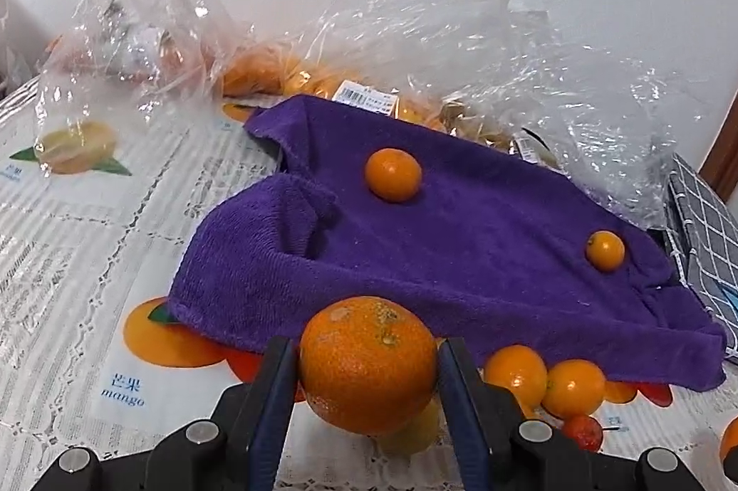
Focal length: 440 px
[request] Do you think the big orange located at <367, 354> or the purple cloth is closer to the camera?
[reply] big orange
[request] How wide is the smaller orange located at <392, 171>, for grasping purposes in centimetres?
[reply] 3.9
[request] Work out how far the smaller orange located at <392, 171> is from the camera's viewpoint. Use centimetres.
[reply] 29.3
